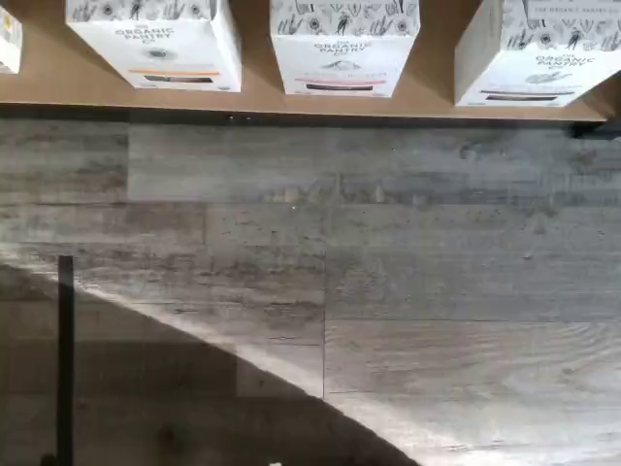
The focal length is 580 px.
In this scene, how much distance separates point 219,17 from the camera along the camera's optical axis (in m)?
0.494

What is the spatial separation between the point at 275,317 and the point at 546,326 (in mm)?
331

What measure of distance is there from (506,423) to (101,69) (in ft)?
2.051

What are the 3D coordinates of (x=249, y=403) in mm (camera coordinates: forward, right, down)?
(713, -84, 194)

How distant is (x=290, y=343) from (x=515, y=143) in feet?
1.221

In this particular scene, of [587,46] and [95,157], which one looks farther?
[95,157]

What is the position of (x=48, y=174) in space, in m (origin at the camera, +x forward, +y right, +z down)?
(0.729, -0.335, -0.086)

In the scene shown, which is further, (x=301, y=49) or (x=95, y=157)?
(x=95, y=157)

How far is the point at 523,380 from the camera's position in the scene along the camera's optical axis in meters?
0.712

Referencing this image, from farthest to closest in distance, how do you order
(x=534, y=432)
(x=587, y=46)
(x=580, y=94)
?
1. (x=534, y=432)
2. (x=580, y=94)
3. (x=587, y=46)

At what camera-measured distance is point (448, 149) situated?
72.9cm

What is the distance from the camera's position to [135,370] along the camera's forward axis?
0.717m

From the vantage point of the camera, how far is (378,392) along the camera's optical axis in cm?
71.2

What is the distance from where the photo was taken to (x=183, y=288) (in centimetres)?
72.1

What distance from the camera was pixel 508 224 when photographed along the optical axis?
72.3 centimetres

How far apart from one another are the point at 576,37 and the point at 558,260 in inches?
12.67

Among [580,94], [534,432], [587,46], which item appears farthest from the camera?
[534,432]

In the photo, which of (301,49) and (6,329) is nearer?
(301,49)

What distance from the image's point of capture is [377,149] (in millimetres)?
729

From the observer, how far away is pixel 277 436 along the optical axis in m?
0.711

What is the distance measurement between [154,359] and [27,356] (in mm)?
155

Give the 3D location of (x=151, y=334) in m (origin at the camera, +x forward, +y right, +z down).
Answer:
(0.719, -0.205, 0.111)

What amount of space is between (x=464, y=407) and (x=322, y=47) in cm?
45.5
